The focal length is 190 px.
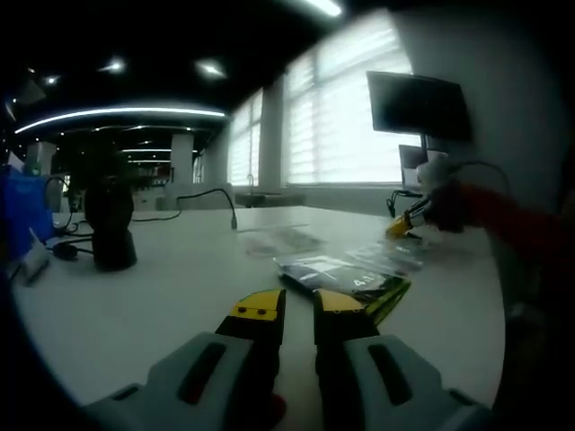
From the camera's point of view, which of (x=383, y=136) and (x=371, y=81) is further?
(x=383, y=136)

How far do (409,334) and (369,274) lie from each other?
117mm

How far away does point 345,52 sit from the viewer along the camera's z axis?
1.440m

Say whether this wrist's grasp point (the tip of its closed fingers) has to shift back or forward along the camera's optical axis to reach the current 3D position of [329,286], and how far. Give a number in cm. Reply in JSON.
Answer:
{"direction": "forward", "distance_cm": 7.9}

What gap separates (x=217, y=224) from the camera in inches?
26.99

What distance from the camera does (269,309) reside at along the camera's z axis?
0.088 meters

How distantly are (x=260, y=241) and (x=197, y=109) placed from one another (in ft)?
13.641

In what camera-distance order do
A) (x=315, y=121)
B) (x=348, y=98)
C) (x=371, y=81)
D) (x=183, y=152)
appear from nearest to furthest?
(x=371, y=81) → (x=348, y=98) → (x=315, y=121) → (x=183, y=152)

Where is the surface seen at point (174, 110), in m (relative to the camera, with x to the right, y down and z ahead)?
(-2.481, -2.062, 3.015)

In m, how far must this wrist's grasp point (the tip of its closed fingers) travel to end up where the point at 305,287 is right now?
0.096

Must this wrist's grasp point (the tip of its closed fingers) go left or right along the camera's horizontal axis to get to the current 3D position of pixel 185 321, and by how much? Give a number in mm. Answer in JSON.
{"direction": "left", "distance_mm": 102}

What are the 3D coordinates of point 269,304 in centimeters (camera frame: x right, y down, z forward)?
(-1.3, 5.1, 9.2)

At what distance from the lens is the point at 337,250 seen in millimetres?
376

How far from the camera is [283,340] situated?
0.127m

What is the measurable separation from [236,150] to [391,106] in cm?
362.7

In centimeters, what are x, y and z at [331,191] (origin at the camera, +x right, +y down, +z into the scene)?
(37.6, -17.5, 185.8)

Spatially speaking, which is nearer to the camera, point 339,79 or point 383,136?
point 383,136

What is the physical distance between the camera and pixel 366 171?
1.546 m

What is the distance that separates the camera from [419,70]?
2.955 ft

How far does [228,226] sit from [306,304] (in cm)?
51.5

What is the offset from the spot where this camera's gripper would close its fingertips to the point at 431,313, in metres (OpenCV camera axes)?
(0.145, 0.057, 0.009)

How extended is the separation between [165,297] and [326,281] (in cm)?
19.9

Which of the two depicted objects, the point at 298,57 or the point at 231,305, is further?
the point at 298,57

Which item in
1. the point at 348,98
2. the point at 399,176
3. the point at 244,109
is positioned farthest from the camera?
the point at 244,109

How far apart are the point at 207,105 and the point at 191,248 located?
410.8cm

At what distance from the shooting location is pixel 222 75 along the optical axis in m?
2.467

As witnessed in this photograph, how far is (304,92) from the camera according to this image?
205.5 cm
